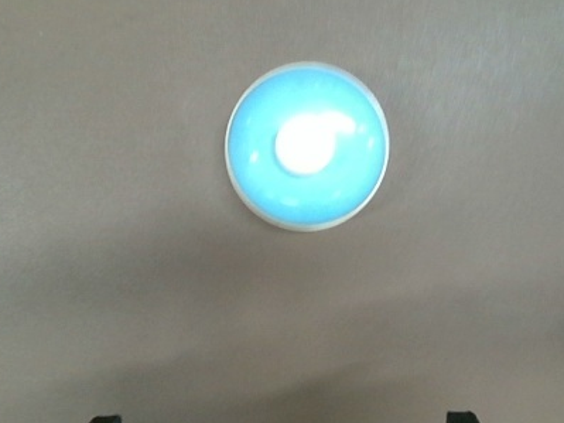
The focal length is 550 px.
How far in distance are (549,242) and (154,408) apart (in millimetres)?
180

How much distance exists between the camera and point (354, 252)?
0.224 m

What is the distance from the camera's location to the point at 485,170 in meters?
0.217

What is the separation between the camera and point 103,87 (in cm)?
22.7

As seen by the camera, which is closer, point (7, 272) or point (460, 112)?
point (460, 112)

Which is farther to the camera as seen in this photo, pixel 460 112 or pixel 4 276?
pixel 4 276

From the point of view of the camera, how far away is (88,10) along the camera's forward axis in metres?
0.225

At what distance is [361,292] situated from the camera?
0.737 ft

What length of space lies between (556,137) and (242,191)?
0.127 m

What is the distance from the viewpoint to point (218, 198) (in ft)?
0.744

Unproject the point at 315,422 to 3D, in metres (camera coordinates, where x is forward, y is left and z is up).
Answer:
(0.230, -0.015, -0.090)

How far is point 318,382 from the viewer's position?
22.9 cm

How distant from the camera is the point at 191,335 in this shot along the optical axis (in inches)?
9.15

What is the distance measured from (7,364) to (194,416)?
0.083m

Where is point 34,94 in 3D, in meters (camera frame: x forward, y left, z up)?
(0.230, 0.100, 0.048)

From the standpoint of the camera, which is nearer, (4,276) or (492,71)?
(492,71)

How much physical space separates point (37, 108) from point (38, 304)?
82 mm

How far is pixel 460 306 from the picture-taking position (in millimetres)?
222

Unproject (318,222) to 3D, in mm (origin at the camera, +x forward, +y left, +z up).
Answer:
(202, -14, -4)

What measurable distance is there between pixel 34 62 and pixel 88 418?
15.0 cm

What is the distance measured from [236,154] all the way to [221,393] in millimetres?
105
